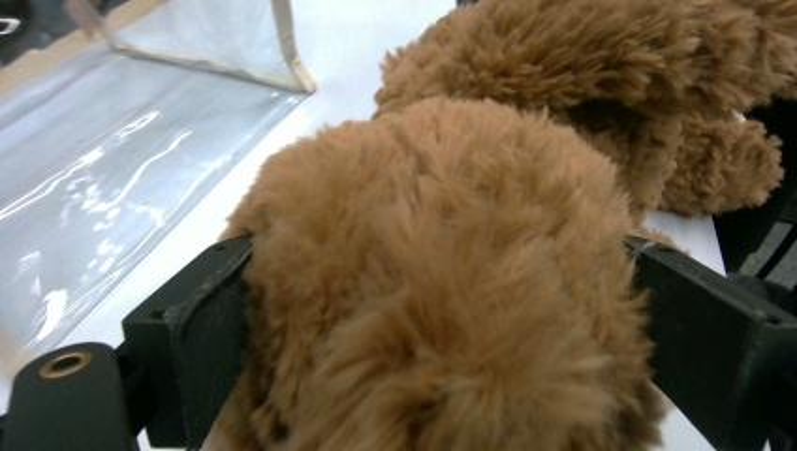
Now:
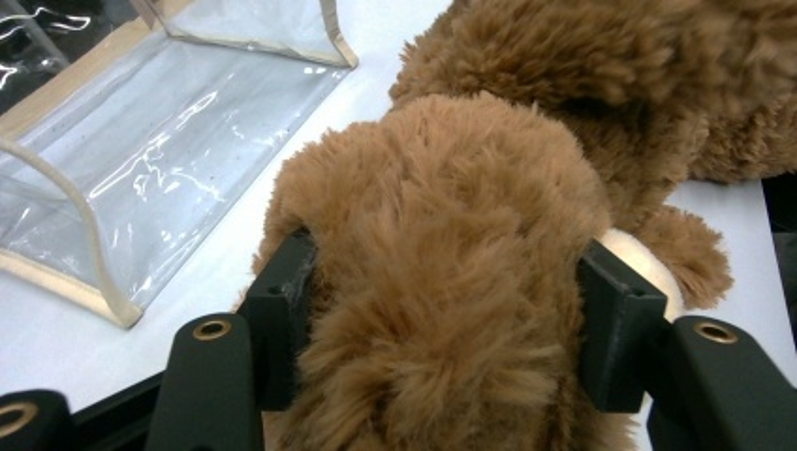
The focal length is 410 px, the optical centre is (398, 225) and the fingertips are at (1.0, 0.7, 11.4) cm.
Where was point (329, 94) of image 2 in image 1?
[283, 119]
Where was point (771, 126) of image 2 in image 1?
[727, 160]
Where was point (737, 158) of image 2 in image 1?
[698, 190]
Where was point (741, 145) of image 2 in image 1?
[700, 177]
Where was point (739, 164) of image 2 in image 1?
[700, 196]
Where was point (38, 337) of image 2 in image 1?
out of view
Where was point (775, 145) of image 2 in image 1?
[732, 178]
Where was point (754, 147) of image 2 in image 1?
[712, 179]
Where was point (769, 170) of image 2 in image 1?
[728, 202]
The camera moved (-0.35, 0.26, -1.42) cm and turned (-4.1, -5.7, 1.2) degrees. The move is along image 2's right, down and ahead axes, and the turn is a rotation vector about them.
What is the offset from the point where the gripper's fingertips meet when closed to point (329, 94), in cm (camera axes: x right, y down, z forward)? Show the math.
Match in image 1: (283, 119)
Lens distortion: small
Corrected for the turn = (283, 119) rotated by (4.1, 5.7, -1.2) degrees = (322, 92)
Shift in x = 322 − 329 = -7 px, too small to triangulate
Depth by eye ≈ 31.4 cm
Right of the camera = (x − centre x) × depth / focal length = (329 − 398) × 31.4 / 410 = -5.3 cm
Down from the camera = (y − centre y) × depth / focal length = (94 − 225) × 31.4 / 410 = -10.0 cm
Offset = (right, down, depth) − fingertips = (-5.3, -10.0, 31.4) − (1.0, 0.7, 11.4) = (-6.3, -10.7, 20.0) cm
Is that point where the fingertips would close? no
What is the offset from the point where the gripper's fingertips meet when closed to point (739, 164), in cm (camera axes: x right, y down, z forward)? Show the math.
Match in image 1: (700, 196)
Lens distortion: small, but the point shifts too little to triangulate reliably
Depth by eye ≈ 21.1 cm
Right of the camera ≈ 17.8 cm
Down from the camera ≈ -3.2 cm
Offset = (right, down, depth) − fingertips = (17.8, -3.2, 21.1) − (1.0, 0.7, 11.4) = (16.8, -3.9, 9.7) cm
Is that point where the fingertips would close? no
